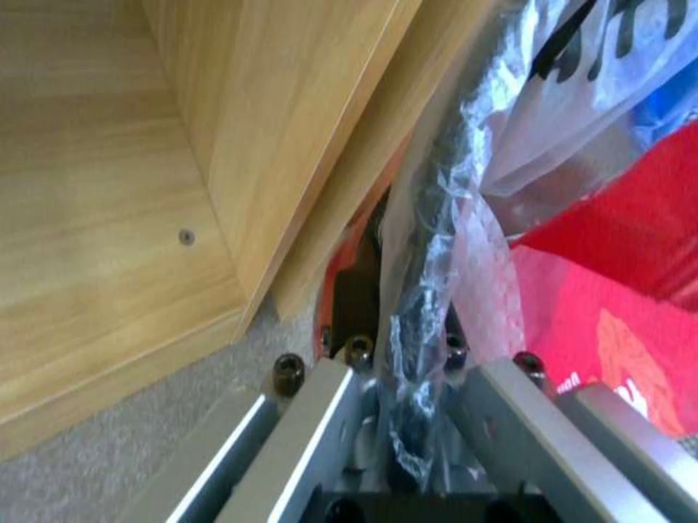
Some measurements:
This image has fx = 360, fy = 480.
From where the picture was taken, the point at (89, 170) is about 320mm away.
The range from the camera to the point at (307, 94) is 218mm.
Going straight from the point at (214, 106) to the point at (307, 94) covers 142mm.
The nearer to the camera, of the point at (214, 106) and the point at (425, 402), is the point at (425, 402).
Between the point at (90, 380) and the point at (429, 330), the one that lies farther from the camera is the point at (90, 380).
Relative to the camera, the point at (175, 49) sits at a depth of 364mm.
